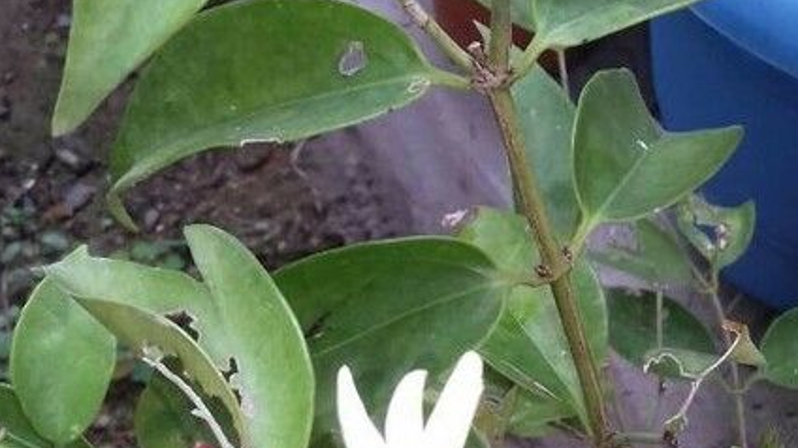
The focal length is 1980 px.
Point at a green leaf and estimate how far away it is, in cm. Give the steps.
Pixel: (266, 81)
Edge pixels: (123, 119), (409, 40)
Size in pixels = √((409 − 123)² + (119 − 40)²) = 297 px
Actual size ≈ 4.4 cm
Distance = focal length × actual size ÷ size in pixels = 1980 × 4.4 ÷ 297 = 29.3 cm
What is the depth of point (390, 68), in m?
0.295
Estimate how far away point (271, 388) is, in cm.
28.0
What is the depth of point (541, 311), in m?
0.345
